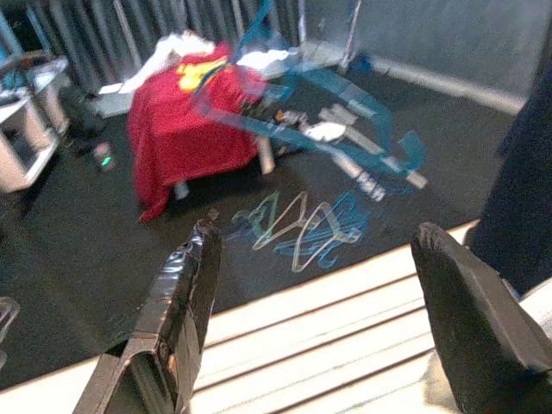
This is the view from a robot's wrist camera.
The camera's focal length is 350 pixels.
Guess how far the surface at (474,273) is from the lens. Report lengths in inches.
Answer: around 3.0 inches
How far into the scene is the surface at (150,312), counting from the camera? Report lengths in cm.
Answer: around 7.3 centimeters
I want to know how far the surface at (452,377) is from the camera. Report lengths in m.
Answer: around 0.083 meters
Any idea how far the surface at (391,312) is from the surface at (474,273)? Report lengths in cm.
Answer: around 100.9 centimeters
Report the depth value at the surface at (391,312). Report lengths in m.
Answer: around 1.005 meters
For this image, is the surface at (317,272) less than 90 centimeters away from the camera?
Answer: no
